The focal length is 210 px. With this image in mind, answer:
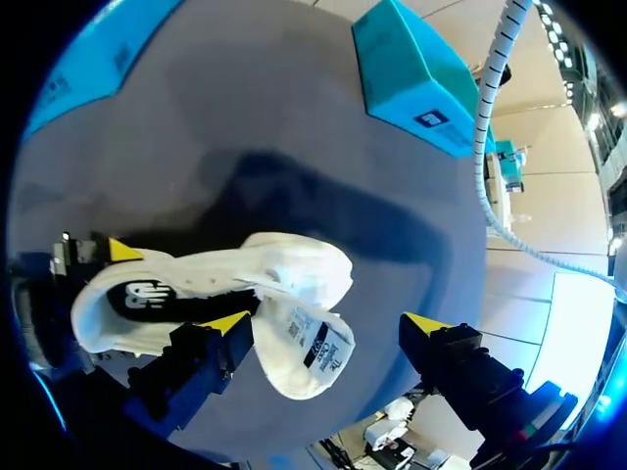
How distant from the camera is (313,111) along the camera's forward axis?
0.258 metres

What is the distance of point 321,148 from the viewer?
267 mm

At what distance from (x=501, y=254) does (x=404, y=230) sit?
1.883 meters

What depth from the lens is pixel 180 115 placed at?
0.545ft

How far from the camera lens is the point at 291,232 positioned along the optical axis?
25.0cm

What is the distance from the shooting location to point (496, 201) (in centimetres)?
133.0

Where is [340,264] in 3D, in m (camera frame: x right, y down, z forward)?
(0.014, 0.026, 0.221)

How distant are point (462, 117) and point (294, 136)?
30.5 centimetres

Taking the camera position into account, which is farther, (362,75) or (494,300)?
(494,300)

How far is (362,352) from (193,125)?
1.388ft

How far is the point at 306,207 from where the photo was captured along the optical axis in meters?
0.259

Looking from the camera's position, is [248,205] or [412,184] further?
[412,184]

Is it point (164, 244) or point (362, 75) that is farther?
point (362, 75)

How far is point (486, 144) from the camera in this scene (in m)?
0.353

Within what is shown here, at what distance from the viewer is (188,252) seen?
0.189 meters

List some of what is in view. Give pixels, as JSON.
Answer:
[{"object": "raised tongue", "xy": [315, 345]}]

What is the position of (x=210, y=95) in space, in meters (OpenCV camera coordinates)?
(-0.148, -0.184, 0.181)

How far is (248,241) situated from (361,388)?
34.9 cm
